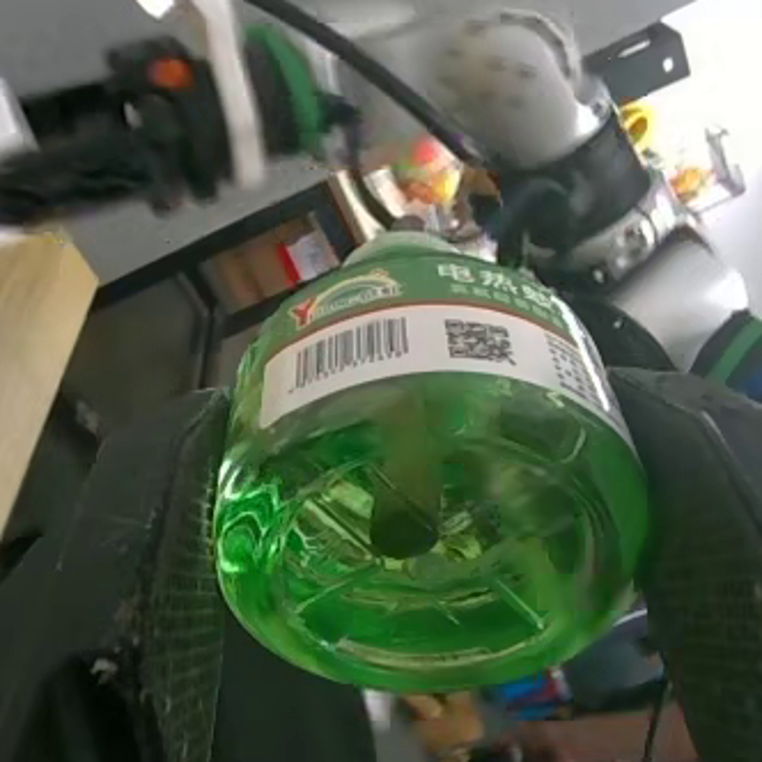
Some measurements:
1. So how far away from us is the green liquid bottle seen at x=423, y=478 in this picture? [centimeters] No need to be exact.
9 centimeters.
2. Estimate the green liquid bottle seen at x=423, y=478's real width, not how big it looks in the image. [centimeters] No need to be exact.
4 centimeters.
